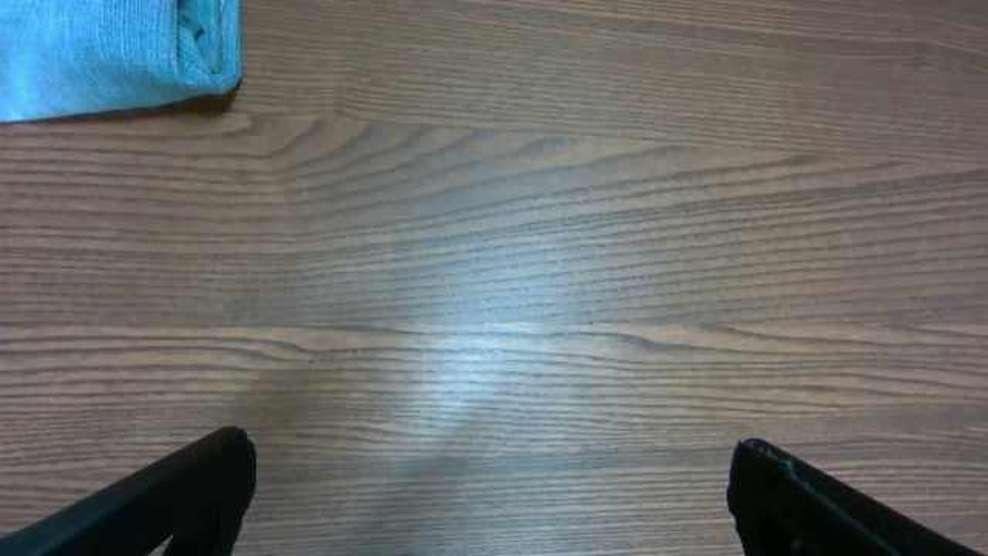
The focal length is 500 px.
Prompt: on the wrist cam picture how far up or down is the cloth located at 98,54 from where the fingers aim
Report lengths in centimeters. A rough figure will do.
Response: That's 6 centimeters up, gripper frame.

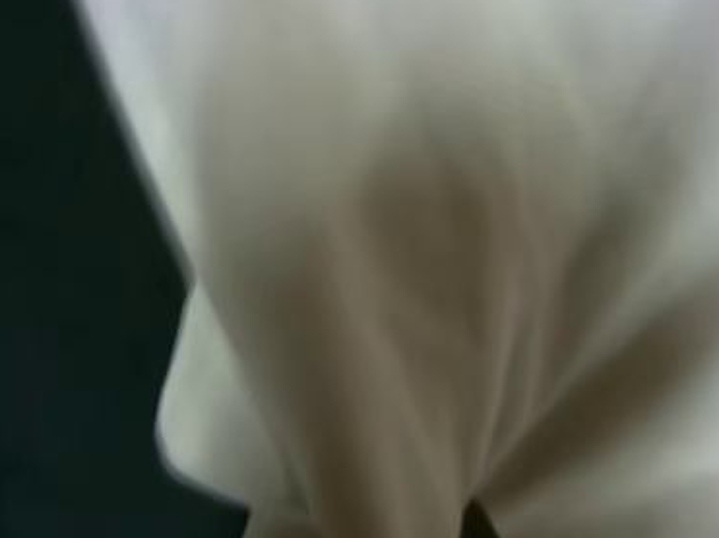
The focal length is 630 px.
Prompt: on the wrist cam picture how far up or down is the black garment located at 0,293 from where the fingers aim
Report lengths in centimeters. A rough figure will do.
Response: That's 2 centimeters up, gripper frame.

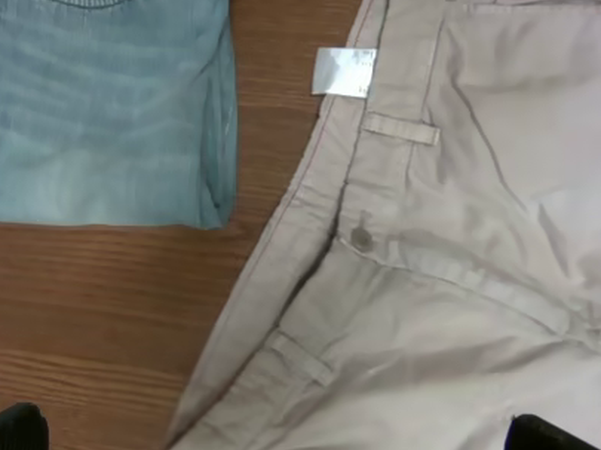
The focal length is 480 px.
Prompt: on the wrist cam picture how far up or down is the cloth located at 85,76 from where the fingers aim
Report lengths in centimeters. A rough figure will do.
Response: That's 4 centimeters up, gripper frame.

